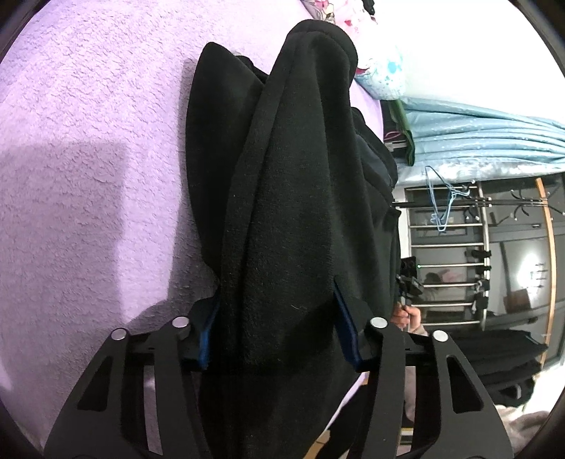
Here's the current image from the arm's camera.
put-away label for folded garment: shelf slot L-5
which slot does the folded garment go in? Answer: shelf slot L-5
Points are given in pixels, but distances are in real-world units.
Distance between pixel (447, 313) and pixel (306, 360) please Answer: 149.4 cm
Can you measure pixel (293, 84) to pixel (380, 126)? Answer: 89.2 cm
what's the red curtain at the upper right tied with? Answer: the curtain is light blue, not red
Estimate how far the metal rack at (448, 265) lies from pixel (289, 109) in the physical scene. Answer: 148.5 cm
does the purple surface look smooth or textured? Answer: It has a fuzzy, slightly bumpy texture like fleece or terry cloth.
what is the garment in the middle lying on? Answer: It's lying on a soft, light purple fabric surface that looks like a bed cover.
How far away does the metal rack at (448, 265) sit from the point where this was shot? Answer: 106.8 cm
